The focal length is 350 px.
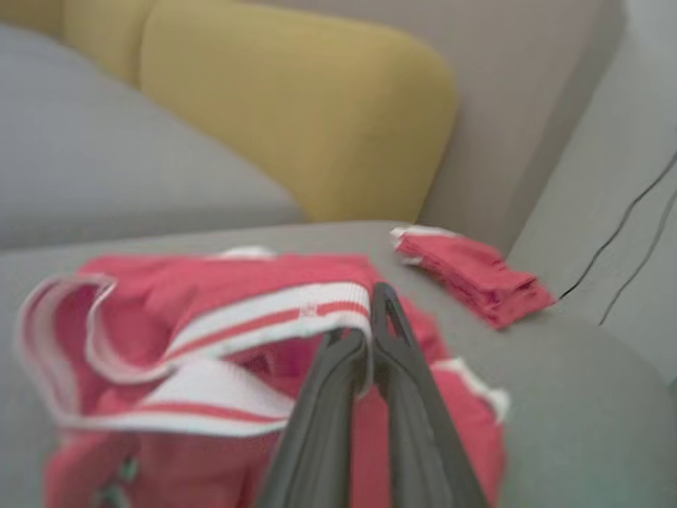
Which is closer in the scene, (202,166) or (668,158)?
(202,166)

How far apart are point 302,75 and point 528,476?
727 mm

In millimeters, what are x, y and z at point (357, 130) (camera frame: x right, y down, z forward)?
(35, -222, 626)

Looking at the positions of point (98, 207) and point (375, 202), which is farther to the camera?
point (375, 202)

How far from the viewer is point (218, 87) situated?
0.912 m

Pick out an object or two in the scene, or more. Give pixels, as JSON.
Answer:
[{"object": "hem", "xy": [254, 318]}, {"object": "wall cable", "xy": [635, 202]}]

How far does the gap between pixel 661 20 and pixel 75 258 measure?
114.3cm

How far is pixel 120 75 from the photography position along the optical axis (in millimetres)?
1381

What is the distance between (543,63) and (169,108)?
1.046 meters

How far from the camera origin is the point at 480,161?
2.523ft

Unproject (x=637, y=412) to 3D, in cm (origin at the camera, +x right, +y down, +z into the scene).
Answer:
(29.2, 15.5, 29.8)

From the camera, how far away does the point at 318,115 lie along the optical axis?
67.3cm

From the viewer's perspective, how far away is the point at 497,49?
71.7 centimetres

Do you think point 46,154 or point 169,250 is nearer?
point 169,250

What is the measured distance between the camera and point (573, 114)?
29.65 inches

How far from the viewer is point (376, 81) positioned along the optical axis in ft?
1.979

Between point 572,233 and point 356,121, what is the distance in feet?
2.114

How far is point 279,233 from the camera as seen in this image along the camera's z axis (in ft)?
1.402
